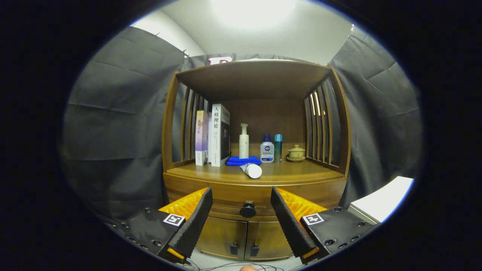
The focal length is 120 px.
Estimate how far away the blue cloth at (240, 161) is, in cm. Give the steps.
Actual size ~ 13.2 cm
Opposite edges: (227, 161), (261, 161)
Size in pixels = 261 - 227 = 34 px
Distance = focal length * actual size / size in pixels = 120 * 13.2 / 34 = 46.6 cm
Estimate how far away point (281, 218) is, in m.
0.092
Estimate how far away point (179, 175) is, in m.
0.305
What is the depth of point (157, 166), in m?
0.705
